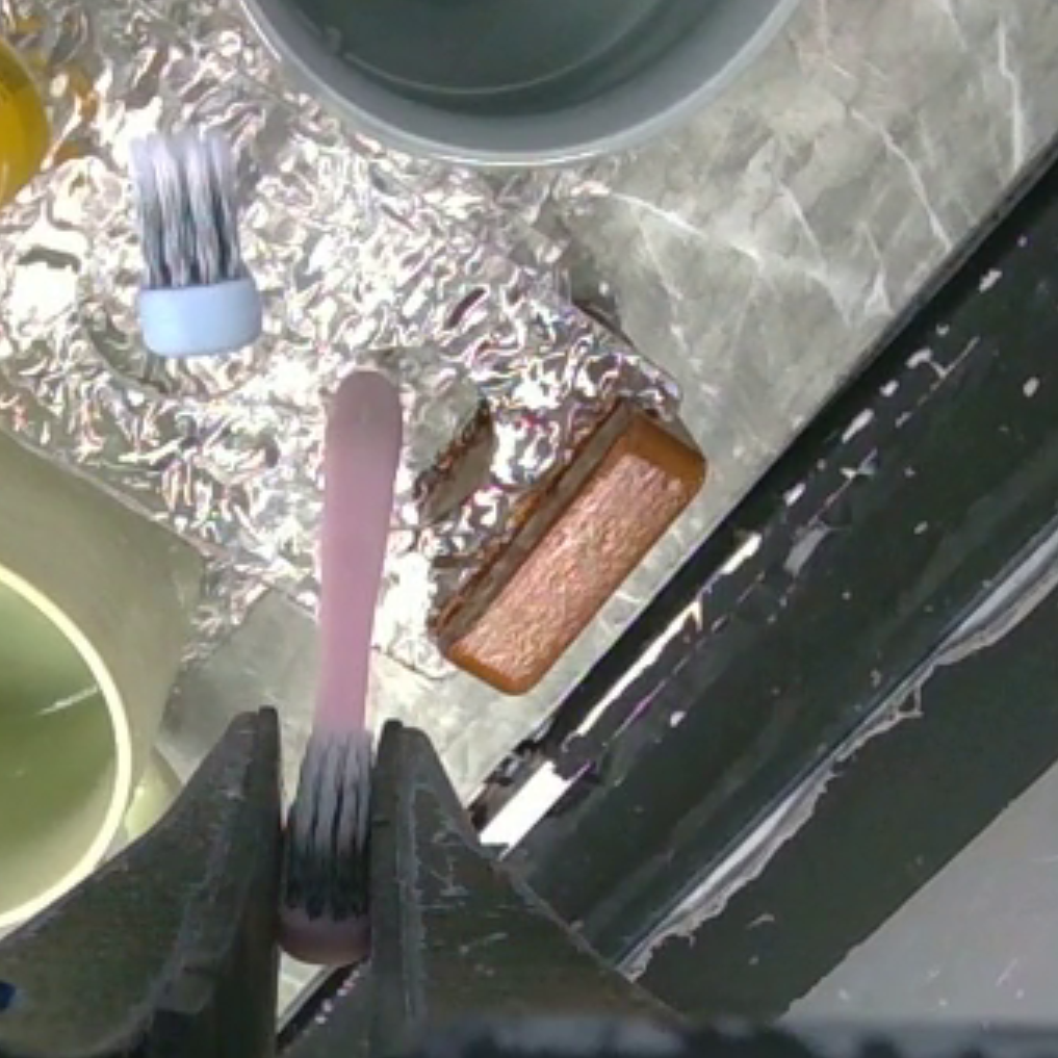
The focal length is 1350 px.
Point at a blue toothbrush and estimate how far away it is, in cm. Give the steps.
Pixel: (191, 244)
Edges: (179, 129), (204, 352)
Apparent span = sqrt((204 - 179)^2 + (352 - 129)^2) = 224 px
Real span: about 1.7 cm
Depth = focal length * real span / apparent span = 1350 * 1.7 / 224 = 10.2 cm
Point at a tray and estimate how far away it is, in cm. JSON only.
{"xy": [391, 304], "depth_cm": 23.2}
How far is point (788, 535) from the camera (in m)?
0.33
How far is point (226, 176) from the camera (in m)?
0.11
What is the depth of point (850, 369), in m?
0.32
